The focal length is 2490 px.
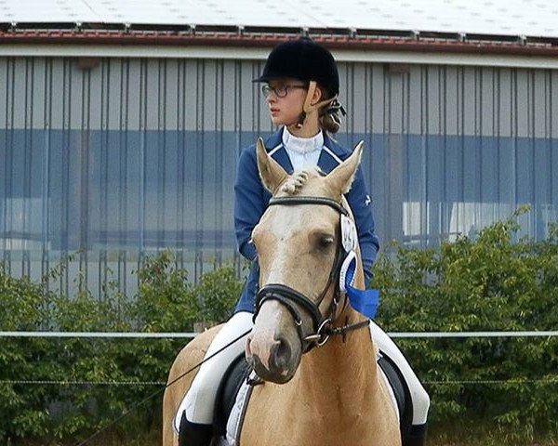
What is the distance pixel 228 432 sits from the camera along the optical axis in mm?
10086

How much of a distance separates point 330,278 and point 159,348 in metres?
20.2

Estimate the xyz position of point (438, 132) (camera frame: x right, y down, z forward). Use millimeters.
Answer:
(2196, -1248, 34312)

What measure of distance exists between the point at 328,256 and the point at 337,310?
1.13ft

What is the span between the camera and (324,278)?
25.9ft

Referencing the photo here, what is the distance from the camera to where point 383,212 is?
3384 centimetres

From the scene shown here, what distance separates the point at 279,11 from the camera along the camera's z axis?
1484 inches

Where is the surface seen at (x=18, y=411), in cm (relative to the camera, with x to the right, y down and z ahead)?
(-288, 208, 2752)

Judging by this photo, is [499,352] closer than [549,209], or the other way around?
[499,352]

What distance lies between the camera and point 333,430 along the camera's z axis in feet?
28.1

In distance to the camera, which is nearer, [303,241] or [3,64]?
[303,241]

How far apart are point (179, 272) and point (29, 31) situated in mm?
4975

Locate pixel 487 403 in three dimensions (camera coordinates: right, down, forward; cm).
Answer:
(243, 211, 2906)

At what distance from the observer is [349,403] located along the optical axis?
28.1 feet

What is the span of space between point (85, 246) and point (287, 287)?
83.7 feet

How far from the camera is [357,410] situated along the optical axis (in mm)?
8625

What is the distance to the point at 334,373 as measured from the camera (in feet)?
27.9

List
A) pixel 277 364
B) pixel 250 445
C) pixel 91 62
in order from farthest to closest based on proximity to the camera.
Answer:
pixel 91 62
pixel 250 445
pixel 277 364

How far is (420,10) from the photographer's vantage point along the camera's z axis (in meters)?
39.7

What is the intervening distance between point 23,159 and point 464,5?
426 inches

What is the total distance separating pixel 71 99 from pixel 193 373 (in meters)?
21.1

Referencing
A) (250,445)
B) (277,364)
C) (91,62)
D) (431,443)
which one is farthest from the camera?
(91,62)

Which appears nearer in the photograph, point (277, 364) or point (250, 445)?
point (277, 364)
